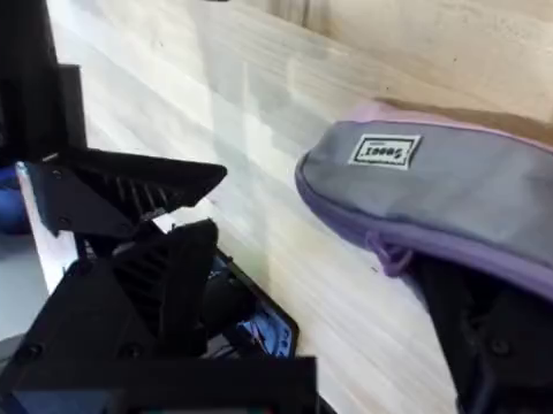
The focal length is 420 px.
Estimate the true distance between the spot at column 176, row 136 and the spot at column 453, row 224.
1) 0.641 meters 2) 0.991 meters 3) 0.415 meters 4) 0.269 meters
3)
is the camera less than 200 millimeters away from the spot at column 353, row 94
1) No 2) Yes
1)
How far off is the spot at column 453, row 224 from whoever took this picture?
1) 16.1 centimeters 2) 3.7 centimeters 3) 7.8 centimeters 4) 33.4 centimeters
1)
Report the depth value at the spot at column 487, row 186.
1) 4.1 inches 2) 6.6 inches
2)
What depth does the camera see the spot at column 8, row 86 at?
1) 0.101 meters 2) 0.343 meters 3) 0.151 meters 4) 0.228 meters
4)
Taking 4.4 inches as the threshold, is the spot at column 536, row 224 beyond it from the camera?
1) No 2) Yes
2)
